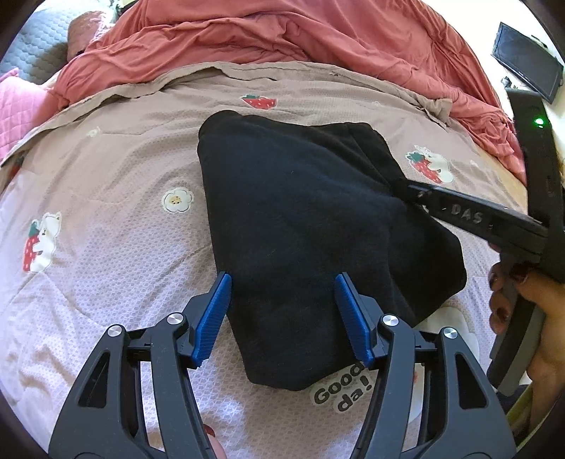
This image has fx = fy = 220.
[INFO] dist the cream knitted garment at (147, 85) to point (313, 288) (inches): not in view
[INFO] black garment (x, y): (300, 211)
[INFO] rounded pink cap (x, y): not in view
